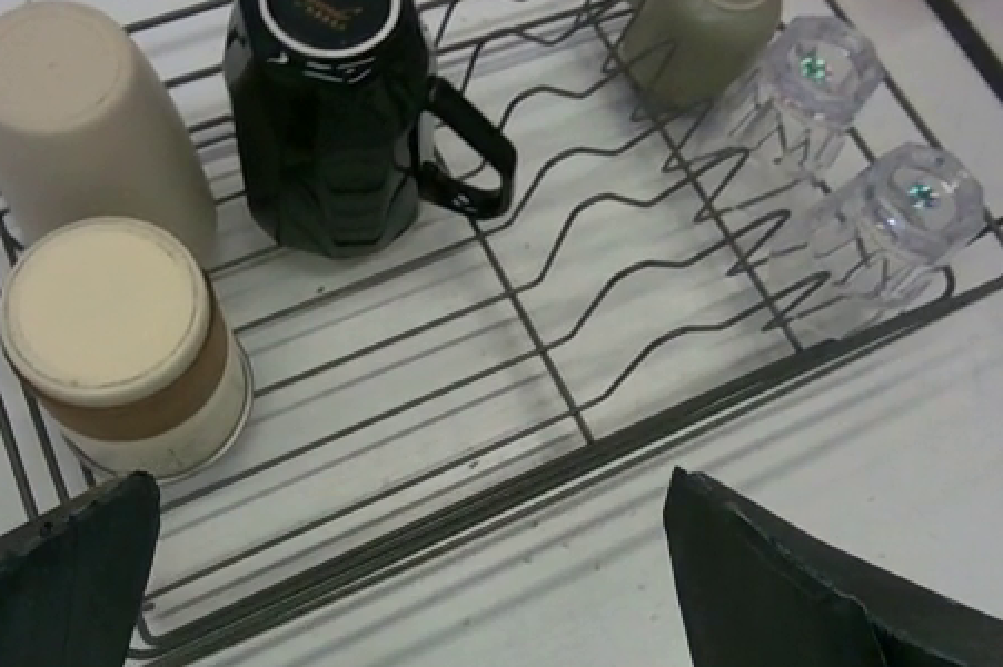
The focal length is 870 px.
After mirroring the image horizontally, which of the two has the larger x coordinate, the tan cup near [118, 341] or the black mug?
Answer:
the tan cup
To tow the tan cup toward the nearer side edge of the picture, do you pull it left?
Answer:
yes
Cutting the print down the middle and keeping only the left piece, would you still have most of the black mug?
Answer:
yes
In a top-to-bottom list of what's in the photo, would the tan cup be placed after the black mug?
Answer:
yes
